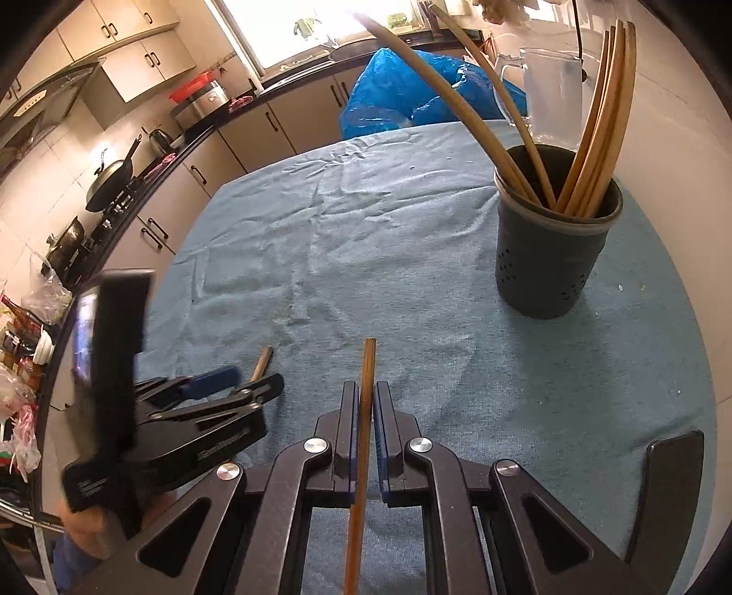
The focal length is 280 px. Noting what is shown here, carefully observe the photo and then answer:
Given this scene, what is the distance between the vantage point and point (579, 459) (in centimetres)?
12.0

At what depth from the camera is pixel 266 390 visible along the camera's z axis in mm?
190

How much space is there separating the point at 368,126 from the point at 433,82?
58.4cm

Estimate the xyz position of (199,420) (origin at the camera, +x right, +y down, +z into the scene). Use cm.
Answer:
(-8.3, 5.3, 12.1)

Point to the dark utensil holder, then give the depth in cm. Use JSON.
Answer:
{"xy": [549, 261], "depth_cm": 12.9}

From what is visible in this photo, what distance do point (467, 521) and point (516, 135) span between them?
1.497 feet

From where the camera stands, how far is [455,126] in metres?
0.356

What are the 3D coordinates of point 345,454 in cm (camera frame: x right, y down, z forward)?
(-0.4, 3.9, 7.3)

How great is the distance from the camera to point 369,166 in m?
0.350

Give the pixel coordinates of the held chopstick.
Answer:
(364,412)

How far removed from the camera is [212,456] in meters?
0.110

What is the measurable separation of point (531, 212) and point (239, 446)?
0.191 metres

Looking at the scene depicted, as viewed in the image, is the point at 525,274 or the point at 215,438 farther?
the point at 525,274

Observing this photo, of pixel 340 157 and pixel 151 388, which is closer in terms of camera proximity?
pixel 151 388

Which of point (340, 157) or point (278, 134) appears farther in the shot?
point (278, 134)

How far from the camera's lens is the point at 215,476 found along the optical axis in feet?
0.186

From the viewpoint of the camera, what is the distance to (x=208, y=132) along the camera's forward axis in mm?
1102

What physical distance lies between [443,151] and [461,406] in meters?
0.326

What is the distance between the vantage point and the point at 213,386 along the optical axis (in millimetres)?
207
